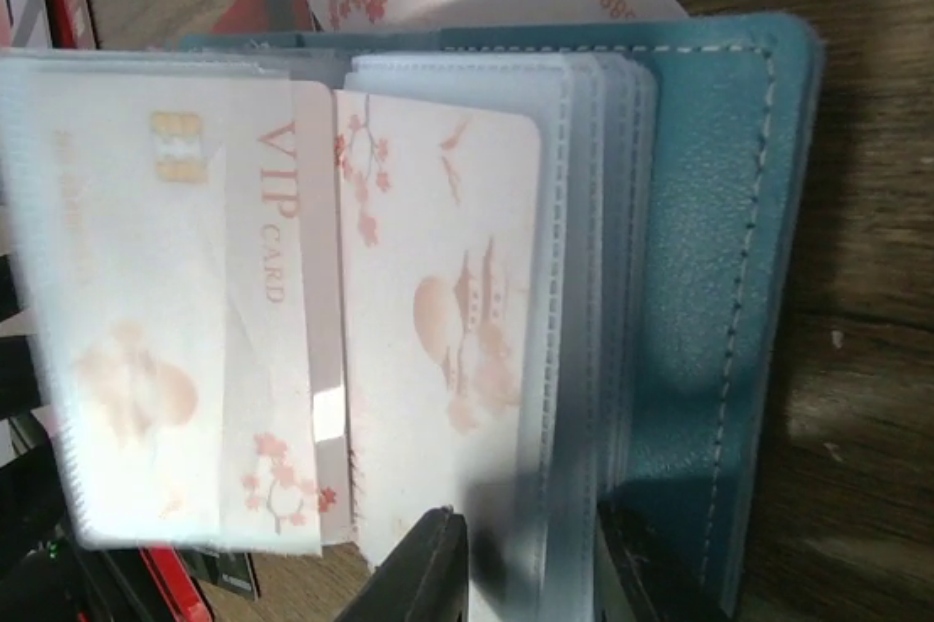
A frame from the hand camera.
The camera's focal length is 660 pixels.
To center on the white VIP card near (439, 179), the arm must translate left.
The up/down move of the end effector in its own frame that lines it up with the white VIP card near (439, 179) is 2.0 inches up.
Looking through the camera, the white VIP card near (439, 179) is about 3.3 inches away.
